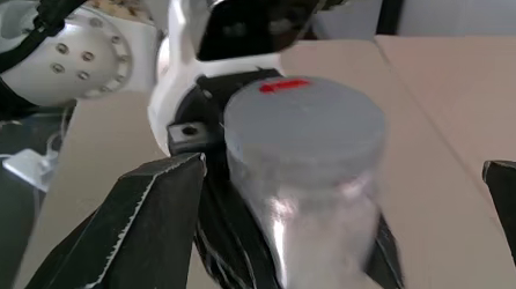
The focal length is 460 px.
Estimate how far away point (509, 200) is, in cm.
9.4
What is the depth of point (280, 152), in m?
0.11
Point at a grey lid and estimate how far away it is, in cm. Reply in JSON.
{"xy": [302, 130], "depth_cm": 12.2}
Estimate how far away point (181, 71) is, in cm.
16.8
